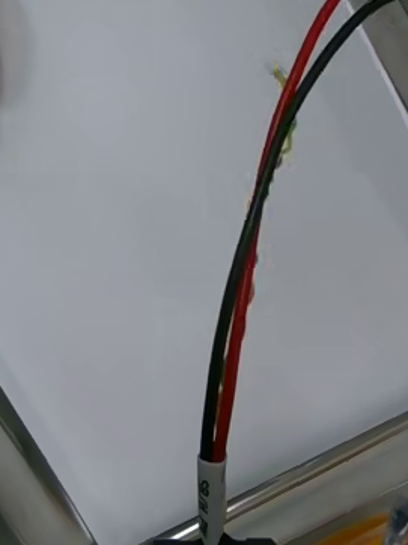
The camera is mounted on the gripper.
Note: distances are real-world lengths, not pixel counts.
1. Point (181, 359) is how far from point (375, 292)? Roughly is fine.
88 mm
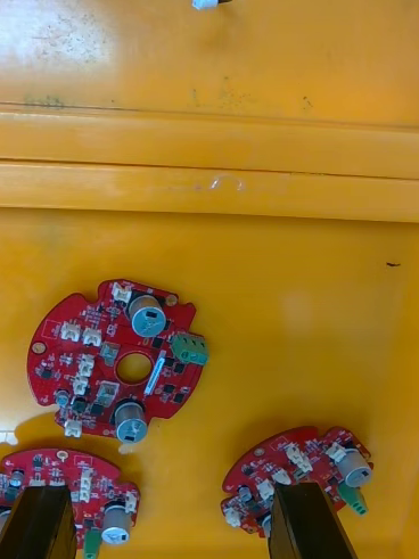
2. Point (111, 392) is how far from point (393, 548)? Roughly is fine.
231 mm
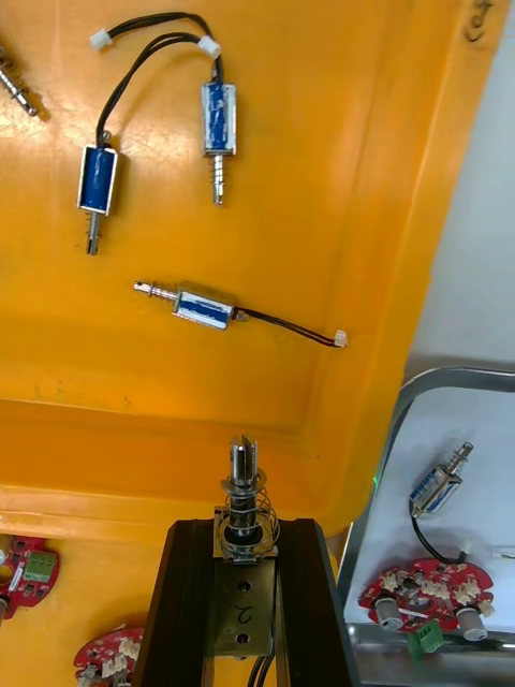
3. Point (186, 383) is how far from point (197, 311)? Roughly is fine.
51 mm
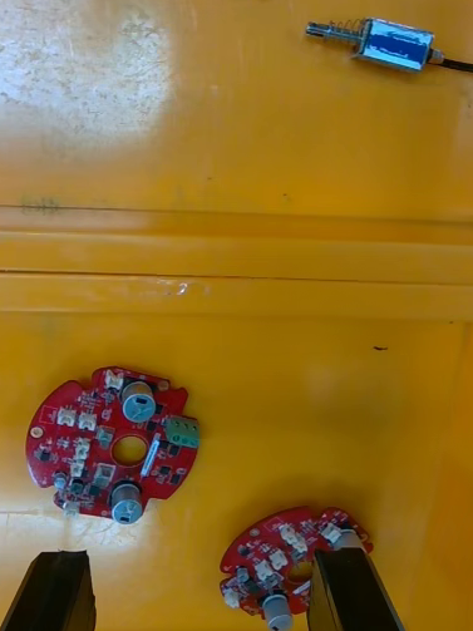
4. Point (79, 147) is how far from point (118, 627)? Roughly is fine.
291 mm
